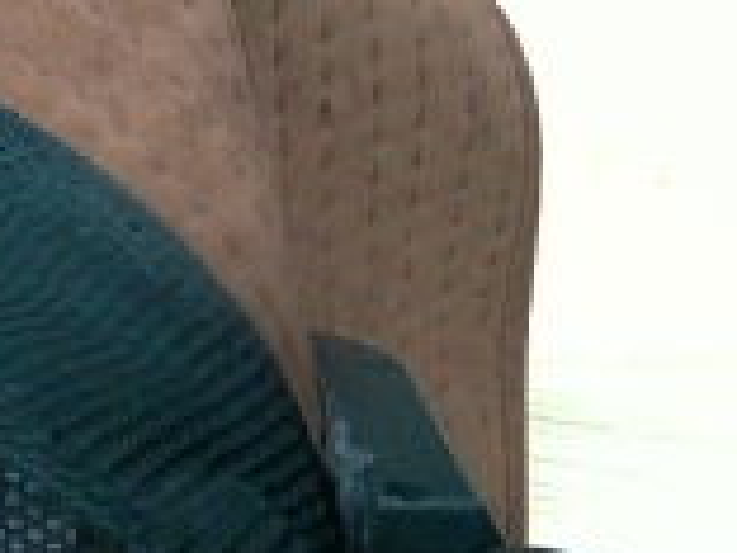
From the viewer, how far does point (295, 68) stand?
144 mm

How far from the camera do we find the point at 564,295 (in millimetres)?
297

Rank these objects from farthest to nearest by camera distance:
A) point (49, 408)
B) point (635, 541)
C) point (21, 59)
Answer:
1. point (635, 541)
2. point (21, 59)
3. point (49, 408)

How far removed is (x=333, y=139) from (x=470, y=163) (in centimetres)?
2.8

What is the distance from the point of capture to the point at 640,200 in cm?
32.5

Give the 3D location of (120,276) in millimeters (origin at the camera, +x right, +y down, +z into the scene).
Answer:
(-21, 0, 85)

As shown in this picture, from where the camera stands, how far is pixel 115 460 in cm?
7.3

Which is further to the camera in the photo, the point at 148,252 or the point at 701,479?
the point at 701,479

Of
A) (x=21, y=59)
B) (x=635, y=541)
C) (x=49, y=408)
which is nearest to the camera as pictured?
(x=49, y=408)

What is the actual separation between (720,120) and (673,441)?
126 millimetres

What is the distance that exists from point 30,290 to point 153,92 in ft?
0.128

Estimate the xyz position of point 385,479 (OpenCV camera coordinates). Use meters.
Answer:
(0.001, 0.016, 0.082)

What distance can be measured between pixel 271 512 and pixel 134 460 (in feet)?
0.036

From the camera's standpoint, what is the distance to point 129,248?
8.8 cm

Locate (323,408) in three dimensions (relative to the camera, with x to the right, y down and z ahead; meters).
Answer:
(-0.004, 0.012, 0.096)

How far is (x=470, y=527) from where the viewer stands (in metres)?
0.080

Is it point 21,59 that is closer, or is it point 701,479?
point 21,59

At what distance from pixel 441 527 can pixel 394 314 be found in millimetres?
71

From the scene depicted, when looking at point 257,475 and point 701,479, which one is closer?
point 257,475

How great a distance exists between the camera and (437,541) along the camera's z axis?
7.9cm

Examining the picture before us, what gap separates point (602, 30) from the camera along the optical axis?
0.381 meters

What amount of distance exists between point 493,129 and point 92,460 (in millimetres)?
112

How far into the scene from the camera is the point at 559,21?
0.385 metres
